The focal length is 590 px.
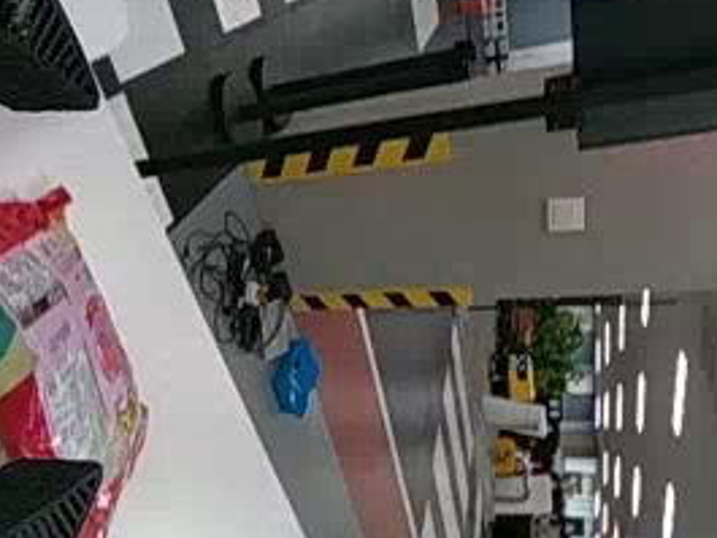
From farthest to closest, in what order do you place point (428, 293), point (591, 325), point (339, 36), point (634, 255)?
point (591, 325) → point (339, 36) → point (428, 293) → point (634, 255)

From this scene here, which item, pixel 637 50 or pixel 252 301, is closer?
pixel 637 50

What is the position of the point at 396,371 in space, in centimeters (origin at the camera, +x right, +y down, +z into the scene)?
(27.9, 78.5, 449.1)

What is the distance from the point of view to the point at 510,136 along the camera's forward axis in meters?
2.062

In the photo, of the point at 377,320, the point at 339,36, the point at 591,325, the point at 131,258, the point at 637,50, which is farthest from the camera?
the point at 591,325

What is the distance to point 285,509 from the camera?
0.838 meters

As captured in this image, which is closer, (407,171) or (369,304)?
(407,171)

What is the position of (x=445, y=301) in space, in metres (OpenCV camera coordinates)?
(0.344, 0.132, 2.403)

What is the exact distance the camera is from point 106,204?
20.06 inches

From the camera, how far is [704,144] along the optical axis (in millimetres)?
1926

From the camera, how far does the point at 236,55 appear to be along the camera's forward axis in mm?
2316

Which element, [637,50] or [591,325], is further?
[591,325]

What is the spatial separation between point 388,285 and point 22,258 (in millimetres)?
2069

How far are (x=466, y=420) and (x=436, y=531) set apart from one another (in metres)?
2.587

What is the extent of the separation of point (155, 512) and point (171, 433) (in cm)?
7.6

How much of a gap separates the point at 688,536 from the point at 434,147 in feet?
22.217

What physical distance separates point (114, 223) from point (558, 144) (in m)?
1.790

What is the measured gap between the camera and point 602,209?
2.084m

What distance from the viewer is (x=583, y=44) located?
1259 millimetres

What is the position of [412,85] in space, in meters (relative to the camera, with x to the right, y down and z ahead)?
(0.181, -0.632, 2.048)

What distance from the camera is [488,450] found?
30.979ft

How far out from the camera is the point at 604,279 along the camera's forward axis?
219.1 centimetres

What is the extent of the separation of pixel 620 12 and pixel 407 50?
4736mm
